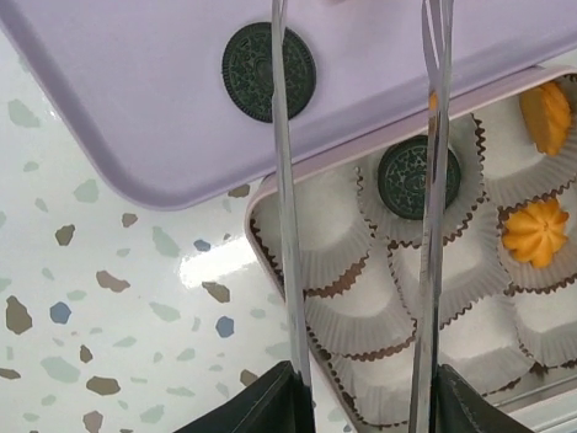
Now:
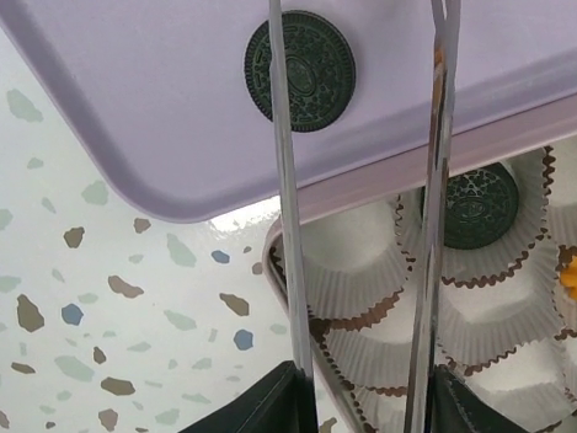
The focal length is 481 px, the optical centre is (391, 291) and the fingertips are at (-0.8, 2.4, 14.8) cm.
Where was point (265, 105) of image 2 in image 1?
[240, 100]
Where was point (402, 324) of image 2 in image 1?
[372, 290]
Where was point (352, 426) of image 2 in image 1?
[332, 391]
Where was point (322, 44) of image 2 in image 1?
[287, 47]
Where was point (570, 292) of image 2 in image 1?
[513, 254]
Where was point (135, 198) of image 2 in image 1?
[125, 192]
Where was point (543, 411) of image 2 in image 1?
[503, 371]
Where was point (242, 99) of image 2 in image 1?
[222, 97]
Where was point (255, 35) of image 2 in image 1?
[231, 41]
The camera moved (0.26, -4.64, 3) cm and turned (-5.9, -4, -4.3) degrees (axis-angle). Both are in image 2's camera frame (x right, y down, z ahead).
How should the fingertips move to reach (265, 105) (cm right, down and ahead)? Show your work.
Same point in image 1: (240, 100)
Lens distortion: small
Without the rotation = (240, 100) rotated by (5.9, 4, 4.3) degrees = (287, 34)
Shift in y = 34 - 105 = -71 px
Pixels from centre = 34 - 291 = -257 px
Depth = (focal length * move down - pixels from centre * move ahead) / shift = (481 * (-4.64) - (-257) * 3) / (-71) = (-2231.84 - (-771)) / (-71) = -1460.84 / (-71) = 20.6 cm
Right of the camera ≈ -5.5 cm
Down from the camera ≈ -8.1 cm
From the fingertips = (right, down, depth) - fingertips = (-5.5, -8.1, 20.6) - (-0.8, 2.4, 14.8) = (-4.7, -10.5, 5.8) cm
Between the fingers? no
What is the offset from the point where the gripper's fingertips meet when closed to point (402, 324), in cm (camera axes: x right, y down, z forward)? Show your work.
Same point in image 1: (372, 290)
Lens distortion: small
Without the rotation = (372, 290) rotated by (5.9, 4, 4.3) degrees = (408, 240)
Shift in y = 240 - 324 = -84 px
Pixels from centre = 240 - 291 = -51 px
Depth = (focal length * move down - pixels from centre * move ahead) / shift = (481 * (-4.64) - (-51) * 3) / (-84) = (-2231.84 - (-153)) / (-84) = -2078.84 / (-84) = 24.7 cm
Right of the camera = (x - centre x) * depth / focal length = (402 - 391) * 24.7 / 481 = 0.6 cm
Down from the camera = (y - centre y) * depth / focal length = (324 - 291) * 24.7 / 481 = 1.7 cm
From the fingertips = (right, down, depth) - fingertips = (0.6, 1.7, 24.7) - (-0.8, 2.4, 14.8) = (1.4, -0.7, 9.9) cm
Between the fingers? no
